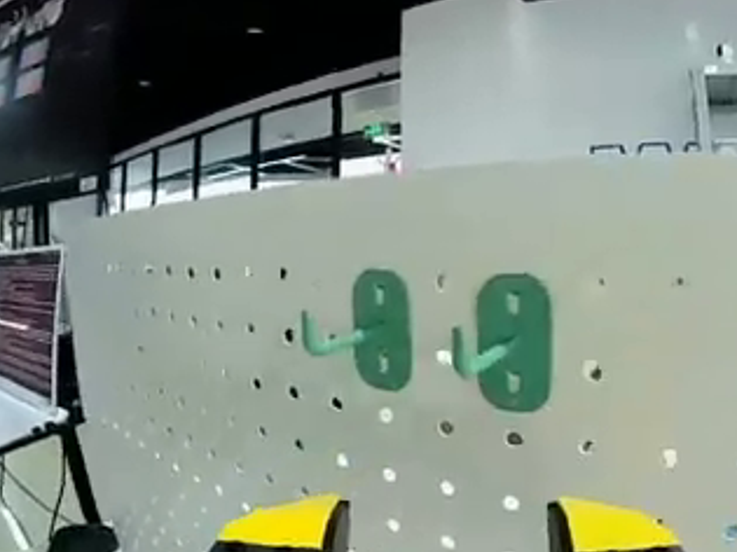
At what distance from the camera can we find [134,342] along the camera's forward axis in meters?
0.314

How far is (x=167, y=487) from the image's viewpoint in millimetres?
315

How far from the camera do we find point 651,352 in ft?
0.409

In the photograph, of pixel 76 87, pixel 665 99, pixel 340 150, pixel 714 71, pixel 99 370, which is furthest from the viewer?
pixel 340 150

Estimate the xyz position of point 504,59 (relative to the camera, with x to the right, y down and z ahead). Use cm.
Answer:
(72.8, -121.4, 250.2)

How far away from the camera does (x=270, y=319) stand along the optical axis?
0.220 m

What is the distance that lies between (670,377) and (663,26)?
2.777 meters

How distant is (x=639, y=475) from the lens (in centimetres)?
12.8

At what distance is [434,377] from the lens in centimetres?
17.0

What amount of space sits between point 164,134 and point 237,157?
117.8 cm

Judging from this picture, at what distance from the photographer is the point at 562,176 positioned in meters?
0.137

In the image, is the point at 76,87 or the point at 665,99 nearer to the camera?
the point at 76,87

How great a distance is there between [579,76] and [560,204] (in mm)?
2701

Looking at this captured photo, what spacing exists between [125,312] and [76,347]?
0.142 m

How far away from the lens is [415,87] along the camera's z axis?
281.3cm

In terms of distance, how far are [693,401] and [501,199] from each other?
8.6 centimetres

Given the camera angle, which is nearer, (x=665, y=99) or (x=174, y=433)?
(x=174, y=433)

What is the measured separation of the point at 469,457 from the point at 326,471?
74 millimetres

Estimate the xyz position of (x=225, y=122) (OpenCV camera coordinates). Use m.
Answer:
(-1.480, -1.531, 4.722)

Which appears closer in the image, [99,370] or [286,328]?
[286,328]

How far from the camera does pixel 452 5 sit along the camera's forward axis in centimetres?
265.4

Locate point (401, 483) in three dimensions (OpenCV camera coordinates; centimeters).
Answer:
(1.1, 8.2, 18.4)

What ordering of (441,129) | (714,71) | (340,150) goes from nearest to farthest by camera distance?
(714,71) → (441,129) → (340,150)
